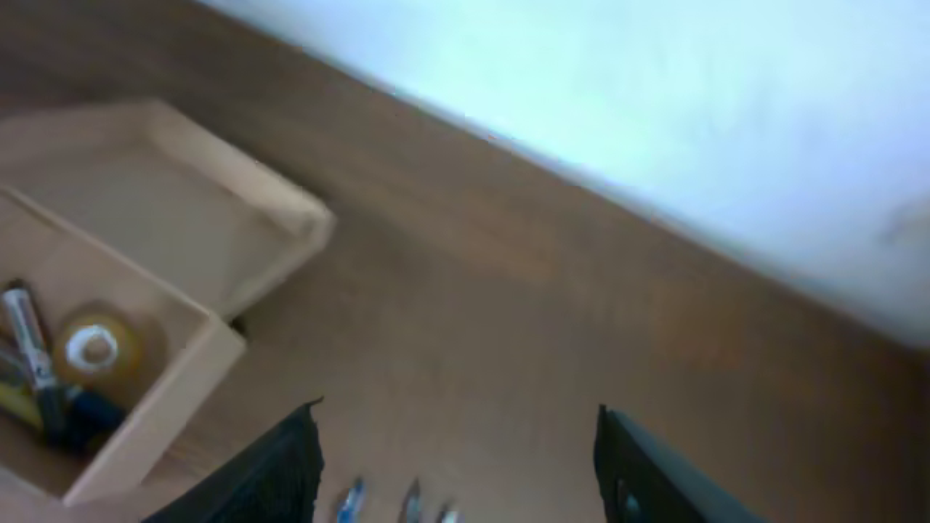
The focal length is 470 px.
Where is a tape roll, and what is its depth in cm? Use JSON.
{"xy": [98, 347], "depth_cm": 38.4}
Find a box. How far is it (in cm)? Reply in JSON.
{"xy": [127, 169], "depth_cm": 42.9}
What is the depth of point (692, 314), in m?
0.526
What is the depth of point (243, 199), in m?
0.456
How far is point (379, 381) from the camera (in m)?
0.430
